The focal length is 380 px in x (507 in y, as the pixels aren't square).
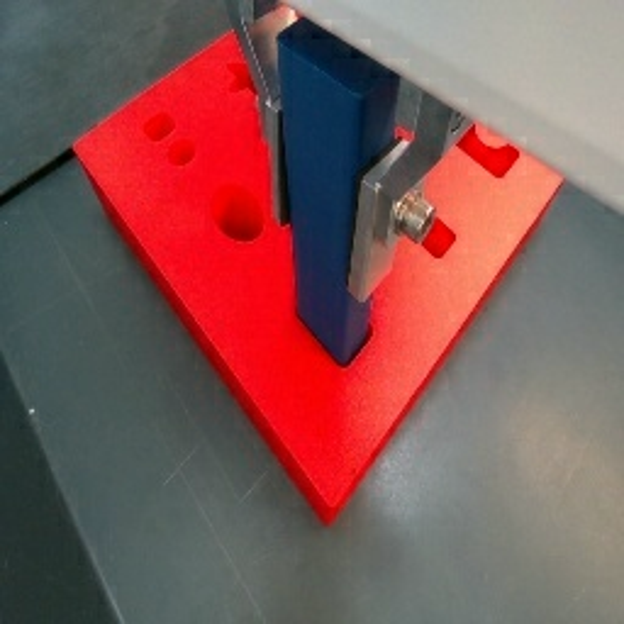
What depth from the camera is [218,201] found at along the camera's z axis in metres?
0.222

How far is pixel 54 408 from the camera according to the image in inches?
8.81

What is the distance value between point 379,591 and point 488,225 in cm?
15.5

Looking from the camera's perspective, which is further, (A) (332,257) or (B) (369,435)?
(B) (369,435)

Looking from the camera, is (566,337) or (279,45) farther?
(566,337)

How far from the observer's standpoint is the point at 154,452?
21.3 cm

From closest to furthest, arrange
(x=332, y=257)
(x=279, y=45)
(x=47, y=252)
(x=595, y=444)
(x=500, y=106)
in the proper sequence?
(x=500, y=106) → (x=279, y=45) → (x=332, y=257) → (x=595, y=444) → (x=47, y=252)

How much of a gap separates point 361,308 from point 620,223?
239 mm

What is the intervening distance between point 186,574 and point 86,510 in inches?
2.41

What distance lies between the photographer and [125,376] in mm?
231

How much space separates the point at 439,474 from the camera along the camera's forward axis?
20.8 cm

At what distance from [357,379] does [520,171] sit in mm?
143

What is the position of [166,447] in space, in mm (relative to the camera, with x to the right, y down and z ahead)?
(-78, 56, 214)

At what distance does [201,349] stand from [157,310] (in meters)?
0.039

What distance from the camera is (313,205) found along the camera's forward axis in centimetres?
13.1

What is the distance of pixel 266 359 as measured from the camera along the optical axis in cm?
18.1

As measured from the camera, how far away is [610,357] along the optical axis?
234 mm

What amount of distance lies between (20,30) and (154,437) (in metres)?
0.246

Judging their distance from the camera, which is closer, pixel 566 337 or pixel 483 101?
pixel 483 101

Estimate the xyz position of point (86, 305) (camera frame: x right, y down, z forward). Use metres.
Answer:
(-0.144, -0.004, 0.250)

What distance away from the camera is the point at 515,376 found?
0.753 ft

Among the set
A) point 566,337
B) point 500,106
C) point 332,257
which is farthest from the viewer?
point 566,337

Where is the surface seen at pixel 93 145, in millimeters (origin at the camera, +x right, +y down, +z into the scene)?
(-129, -78, 232)
